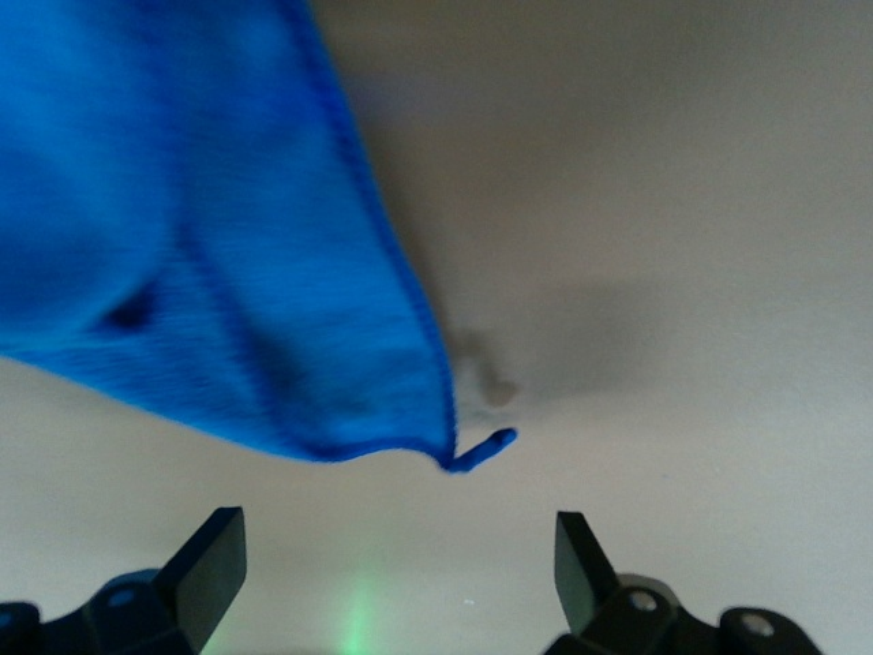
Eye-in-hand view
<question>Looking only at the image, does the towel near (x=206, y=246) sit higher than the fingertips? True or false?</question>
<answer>True</answer>
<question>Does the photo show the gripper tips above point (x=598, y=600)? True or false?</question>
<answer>True</answer>
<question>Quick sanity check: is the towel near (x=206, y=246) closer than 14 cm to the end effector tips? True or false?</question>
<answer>True</answer>
